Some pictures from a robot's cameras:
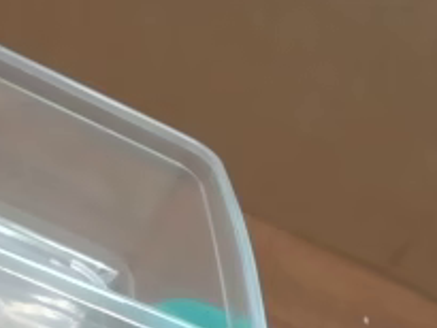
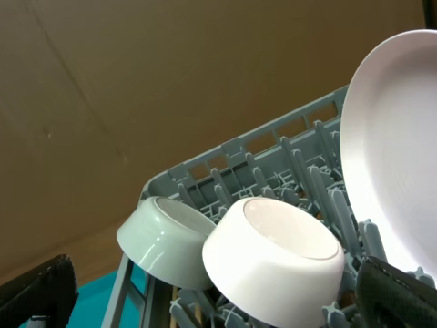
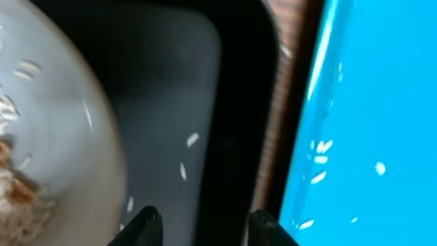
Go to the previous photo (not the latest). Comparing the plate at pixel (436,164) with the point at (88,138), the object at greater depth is the point at (88,138).
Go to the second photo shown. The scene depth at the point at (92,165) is 24 inches.
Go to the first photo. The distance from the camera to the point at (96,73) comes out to 23 inches.
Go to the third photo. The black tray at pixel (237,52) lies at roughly 5 inches from the camera.
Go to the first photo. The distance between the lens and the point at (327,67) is 24 inches.
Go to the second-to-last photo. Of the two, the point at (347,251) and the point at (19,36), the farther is the point at (19,36).
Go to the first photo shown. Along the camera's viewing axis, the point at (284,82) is 24 inches out.
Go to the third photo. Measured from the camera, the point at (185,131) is 6 inches away.
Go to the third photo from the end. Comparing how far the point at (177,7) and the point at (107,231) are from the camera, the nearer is the point at (107,231).
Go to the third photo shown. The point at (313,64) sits 6 inches from the camera.
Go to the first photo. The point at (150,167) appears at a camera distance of 16 inches.
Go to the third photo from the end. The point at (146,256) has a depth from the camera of 17 inches.
